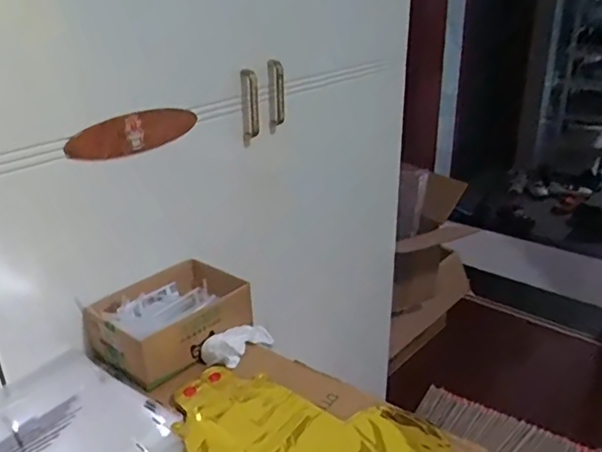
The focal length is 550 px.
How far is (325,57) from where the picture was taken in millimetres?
1058

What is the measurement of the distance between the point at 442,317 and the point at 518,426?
1.08 m

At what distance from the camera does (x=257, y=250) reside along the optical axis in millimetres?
1447

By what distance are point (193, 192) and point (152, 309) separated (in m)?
0.67

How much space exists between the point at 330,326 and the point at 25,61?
1.16 metres

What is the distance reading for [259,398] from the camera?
0.61 metres

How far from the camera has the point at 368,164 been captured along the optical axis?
122.4 cm

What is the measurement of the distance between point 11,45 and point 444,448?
25.02 inches

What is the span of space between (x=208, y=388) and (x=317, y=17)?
62.4 centimetres

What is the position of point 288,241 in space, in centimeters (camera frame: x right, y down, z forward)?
(-3.3, 4.1, 143.4)

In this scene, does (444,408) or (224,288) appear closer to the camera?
(224,288)

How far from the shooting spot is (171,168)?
4.526ft

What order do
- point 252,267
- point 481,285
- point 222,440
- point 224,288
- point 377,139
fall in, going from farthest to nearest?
point 481,285
point 252,267
point 377,139
point 224,288
point 222,440

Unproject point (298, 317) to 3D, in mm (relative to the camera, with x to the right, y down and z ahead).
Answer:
(-7, 259, 1556)

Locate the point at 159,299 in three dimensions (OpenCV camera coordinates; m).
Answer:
(-0.202, 0.105, 0.768)

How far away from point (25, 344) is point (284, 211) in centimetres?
79.3

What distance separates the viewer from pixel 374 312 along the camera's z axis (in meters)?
1.54

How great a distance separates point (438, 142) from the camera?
2.41m

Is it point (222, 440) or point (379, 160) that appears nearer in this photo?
point (222, 440)

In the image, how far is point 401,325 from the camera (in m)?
1.91

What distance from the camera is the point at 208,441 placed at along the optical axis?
0.56 m

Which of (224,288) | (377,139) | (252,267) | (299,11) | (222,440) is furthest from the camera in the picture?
(252,267)

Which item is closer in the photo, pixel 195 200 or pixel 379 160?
pixel 379 160
